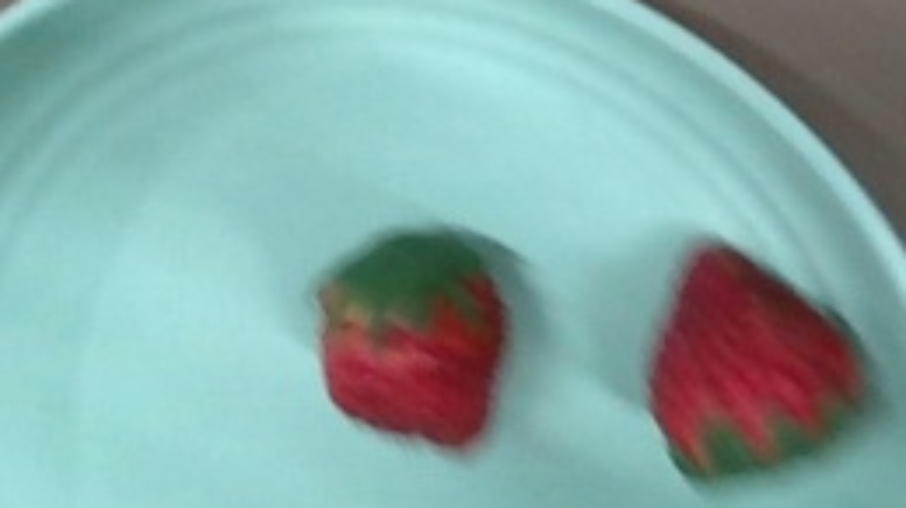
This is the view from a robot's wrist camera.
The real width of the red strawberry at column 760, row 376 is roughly 0.028 m.
